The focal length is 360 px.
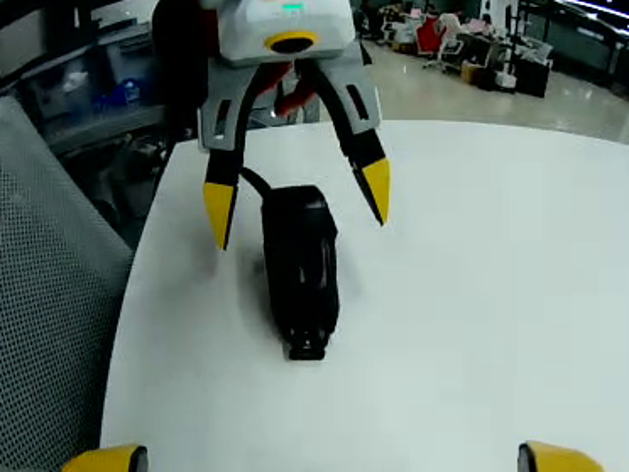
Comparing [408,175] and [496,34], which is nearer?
[408,175]

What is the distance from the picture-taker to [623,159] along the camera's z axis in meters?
0.596

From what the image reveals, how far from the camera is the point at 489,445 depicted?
0.170 meters

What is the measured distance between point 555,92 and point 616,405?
590.9 cm

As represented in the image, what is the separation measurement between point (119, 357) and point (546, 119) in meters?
4.328

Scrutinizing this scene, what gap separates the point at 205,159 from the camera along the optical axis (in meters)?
0.486

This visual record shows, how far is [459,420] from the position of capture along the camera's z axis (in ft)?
0.612

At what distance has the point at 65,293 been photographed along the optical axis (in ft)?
0.776

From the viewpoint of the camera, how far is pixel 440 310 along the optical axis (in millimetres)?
260

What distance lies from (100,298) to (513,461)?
13.55 inches

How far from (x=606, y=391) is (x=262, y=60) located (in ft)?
1.103

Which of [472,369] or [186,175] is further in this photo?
[186,175]

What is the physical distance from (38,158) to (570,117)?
4884 millimetres

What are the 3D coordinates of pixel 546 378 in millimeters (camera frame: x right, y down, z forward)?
(168, 98, 203)

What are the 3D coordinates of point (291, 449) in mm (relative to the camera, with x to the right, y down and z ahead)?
(-15, 121, 178)

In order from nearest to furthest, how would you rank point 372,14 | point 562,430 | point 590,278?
point 562,430, point 590,278, point 372,14

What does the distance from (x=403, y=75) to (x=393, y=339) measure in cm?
455.1

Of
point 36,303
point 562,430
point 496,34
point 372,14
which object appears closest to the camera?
point 562,430

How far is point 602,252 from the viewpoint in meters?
0.319

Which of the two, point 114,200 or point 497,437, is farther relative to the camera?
point 114,200

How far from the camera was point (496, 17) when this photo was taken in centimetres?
435.3

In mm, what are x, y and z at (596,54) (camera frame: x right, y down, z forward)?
(4623, -3303, 4068)

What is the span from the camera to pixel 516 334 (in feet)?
0.780
